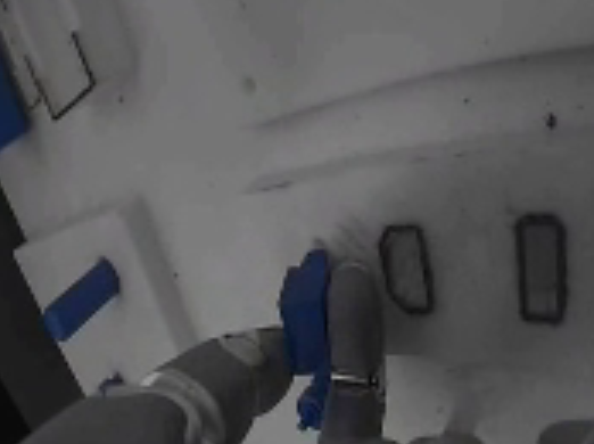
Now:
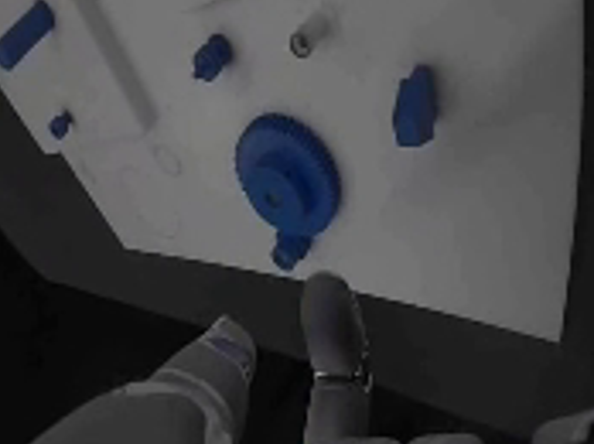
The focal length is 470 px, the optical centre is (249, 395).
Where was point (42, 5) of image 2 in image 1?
[108, 267]
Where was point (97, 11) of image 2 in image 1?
[175, 296]
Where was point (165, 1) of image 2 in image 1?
[267, 317]
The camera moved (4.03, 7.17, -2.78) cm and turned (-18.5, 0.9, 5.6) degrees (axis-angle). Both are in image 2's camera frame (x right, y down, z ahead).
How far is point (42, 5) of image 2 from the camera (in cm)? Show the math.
In image 1: (108, 267)
Lens distortion: too large to triangulate
Estimated depth ≈ 22.0 cm
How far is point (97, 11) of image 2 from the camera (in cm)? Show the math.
In image 1: (175, 296)
Lens distortion: too large to triangulate
Estimated depth ≈ 22.2 cm
